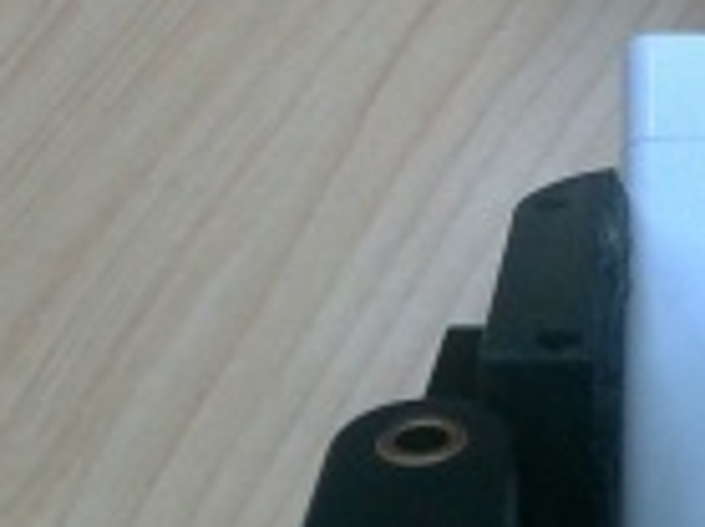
What depth would a depth sensor at the camera report for the wooden table seen at [58, 83] in inches? Answer: approx. 9.5 inches
Camera-to-point at [73, 326] range in inches? Answer: approx. 8.2 inches
If I'm looking through this camera, how far away is the point at [372, 463] in inches? Answer: approx. 2.8 inches
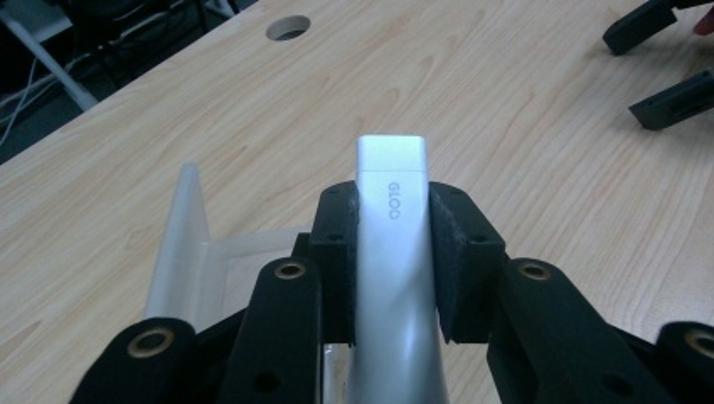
What depth would a depth sensor at the camera report for the silver stick seen at [389, 253] in inches? Answer: approx. 3.5 inches
Camera-to-point at [191, 59] range in inches? Answer: approx. 15.3 inches
If I'm looking through this camera, how far away is the point at [105, 37] in inches? Answer: approx. 47.6 inches
